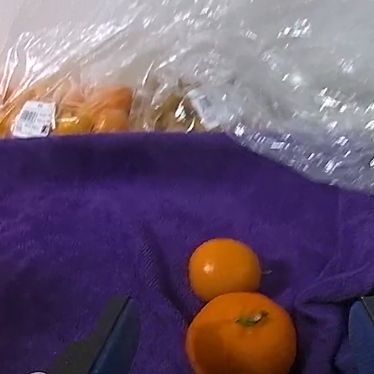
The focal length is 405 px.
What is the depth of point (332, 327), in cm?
16.5
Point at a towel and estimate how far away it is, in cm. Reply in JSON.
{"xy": [80, 199], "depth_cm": 26.5}
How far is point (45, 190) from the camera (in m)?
0.273
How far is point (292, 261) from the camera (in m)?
0.213
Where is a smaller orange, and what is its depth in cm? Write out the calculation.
Location: (224, 268)
Edge pixels: (188, 275), (258, 260)
Size in pixels = √((258 - 188)² + (275 - 260)²) = 72 px
True size ≈ 3.4 cm
Depth = focal length · true size / size in pixels = 405 · 3.4 / 72 = 19.1 cm
